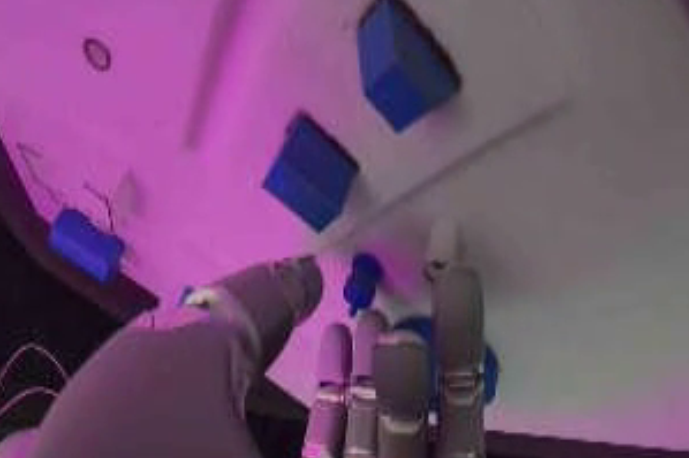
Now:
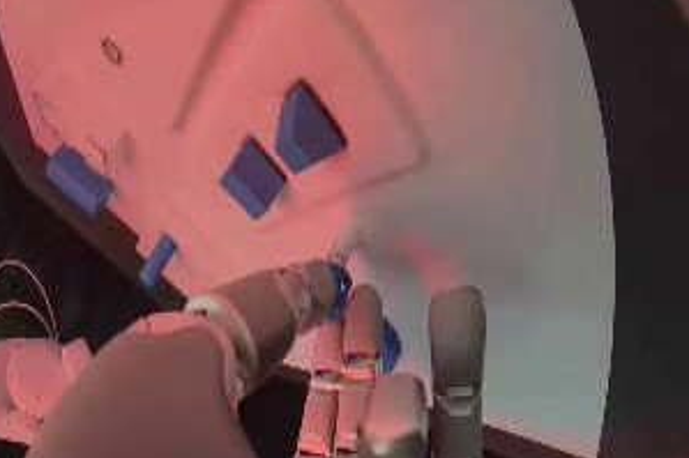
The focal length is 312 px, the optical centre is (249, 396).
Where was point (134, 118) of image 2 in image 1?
[136, 143]
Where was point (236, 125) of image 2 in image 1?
[279, 104]
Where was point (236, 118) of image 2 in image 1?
[278, 94]
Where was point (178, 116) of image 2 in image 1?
[192, 118]
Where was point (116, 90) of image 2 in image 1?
[109, 110]
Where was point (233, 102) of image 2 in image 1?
[271, 68]
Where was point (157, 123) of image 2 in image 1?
[166, 139]
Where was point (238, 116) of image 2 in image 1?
[281, 89]
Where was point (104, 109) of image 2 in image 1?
[99, 142]
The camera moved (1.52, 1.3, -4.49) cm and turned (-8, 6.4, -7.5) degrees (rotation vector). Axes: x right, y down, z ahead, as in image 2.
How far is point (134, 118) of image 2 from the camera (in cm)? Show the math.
Match in image 1: (136, 143)
Lens distortion: too large to triangulate
Depth by eye ≈ 14.1 cm
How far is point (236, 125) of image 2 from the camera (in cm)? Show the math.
Match in image 1: (279, 104)
Lens distortion: too large to triangulate
Depth by eye ≈ 11.3 cm
